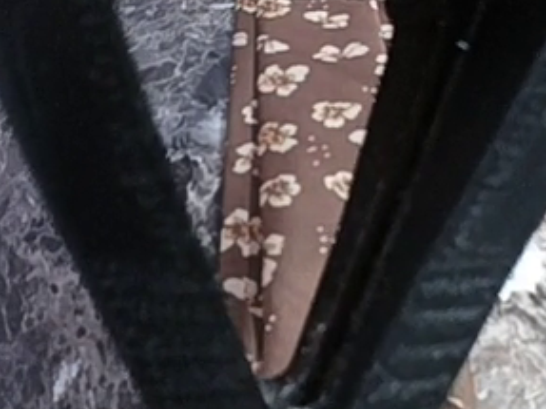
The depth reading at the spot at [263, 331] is 11.9cm.
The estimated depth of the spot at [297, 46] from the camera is 17.1cm.
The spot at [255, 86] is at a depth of 16.3cm.
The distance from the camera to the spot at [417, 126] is 6.0cm.
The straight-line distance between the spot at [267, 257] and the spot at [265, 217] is 1.0cm.
